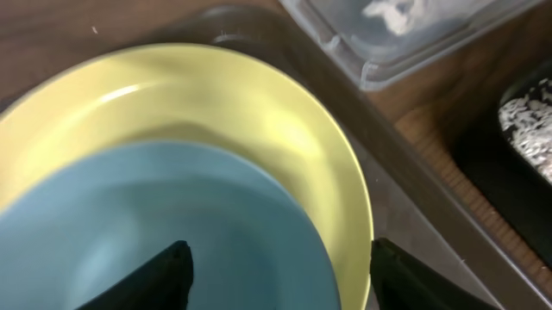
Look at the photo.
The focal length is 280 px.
1. How much approach distance remains between the fingertips and the light blue bowl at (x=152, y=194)?
~48 millimeters
2. Which side of the fingers is the light blue bowl on, and how far over?
left 63 millimeters
